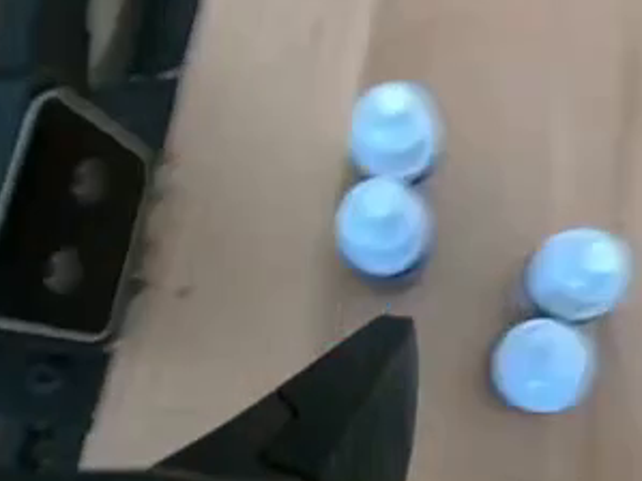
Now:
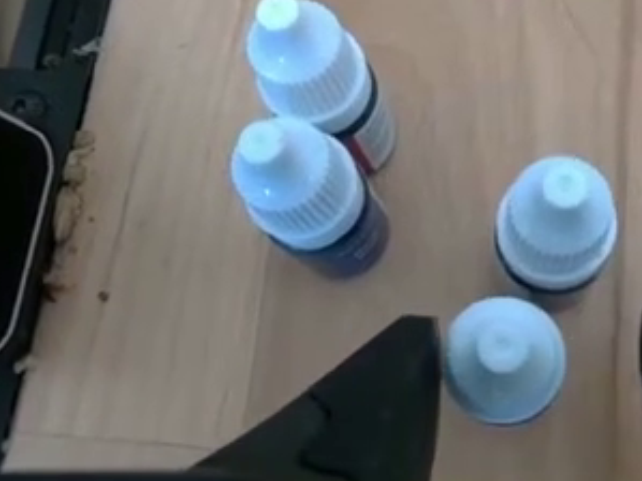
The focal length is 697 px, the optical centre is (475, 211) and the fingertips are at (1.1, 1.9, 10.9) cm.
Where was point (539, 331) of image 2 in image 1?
[568, 347]
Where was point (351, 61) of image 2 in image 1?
[430, 133]
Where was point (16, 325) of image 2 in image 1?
[115, 313]
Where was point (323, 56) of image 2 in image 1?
[416, 134]
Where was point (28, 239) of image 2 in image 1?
[128, 243]
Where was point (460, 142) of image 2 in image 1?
[490, 186]
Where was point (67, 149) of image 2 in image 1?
[156, 165]
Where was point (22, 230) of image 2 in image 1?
[126, 236]
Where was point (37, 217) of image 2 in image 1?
[134, 224]
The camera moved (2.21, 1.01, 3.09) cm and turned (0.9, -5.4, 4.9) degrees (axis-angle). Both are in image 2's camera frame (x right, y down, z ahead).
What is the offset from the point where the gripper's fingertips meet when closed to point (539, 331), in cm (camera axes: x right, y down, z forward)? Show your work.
Same point in image 1: (568, 347)
Lens distortion: small
Without the rotation = (568, 347) rotated by (-0.9, 5.4, -4.9) degrees = (648, 349)
Parallax in x = 648 - 539 = 109 px
Pixels from centre = 648 - 475 = 173 px
Depth = (focal length × move right - pixels from centre × move ahead) / parallax = (697 × 2.21 - 173 × 3.09) / 109 = (1540.37 - 534.57) / 109 = 1005.8 / 109 = 9.2 cm
Right of the camera = (x - centre x) × depth / focal length = (539 - 475) × 9.2 / 697 = 0.8 cm
Down from the camera = (y - centre y) × depth / focal length = (331 - 211) × 9.2 / 697 = 1.6 cm
From the fingertips = (right, down, depth) - fingertips = (0.8, 1.6, 9.2) - (1.1, 1.9, 10.9) = (-0.3, -0.3, -1.7) cm
Between the fingers? yes
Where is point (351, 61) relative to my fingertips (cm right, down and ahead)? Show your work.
Same point in image 1: (430, 133)
Lens distortion: small
Without the rotation = (430, 133) rotated by (-0.9, 5.4, -4.9) degrees = (490, 146)
Parallax in x = 490 - 351 = 139 px
Pixels from centre = 490 - 475 = 15 px
Depth = (focal length × move right - pixels from centre × move ahead) / parallax = (697 × 2.21 - 15 × 3.09) / 139 = (1540.37 - 46.35) / 139 = 1494.02 / 139 = 10.7 cm
Right of the camera = (x - centre x) × depth / focal length = (351 - 475) × 10.7 / 697 = -1.9 cm
Down from the camera = (y - centre y) × depth / focal length = (61 - 211) × 10.7 / 697 = -2.3 cm
From the fingertips = (right, down, depth) - fingertips = (-1.9, -2.3, 10.7) - (1.1, 1.9, 10.9) = (-3.0, -4.2, -0.2) cm
Between the fingers? no
